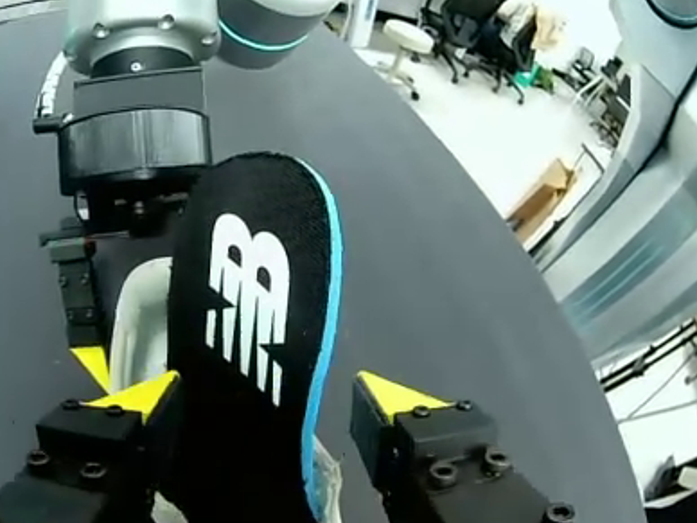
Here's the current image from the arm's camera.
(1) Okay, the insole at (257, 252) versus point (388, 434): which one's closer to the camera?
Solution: Comparing the insole at (257, 252) with point (388, 434), the nearer to the camera is point (388, 434).
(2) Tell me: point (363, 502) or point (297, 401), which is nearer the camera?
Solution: Measured from the camera, the closer of point (363, 502) and point (297, 401) is point (297, 401).
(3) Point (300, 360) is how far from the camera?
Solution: Relative to the camera, point (300, 360) sits at a depth of 0.101 m.
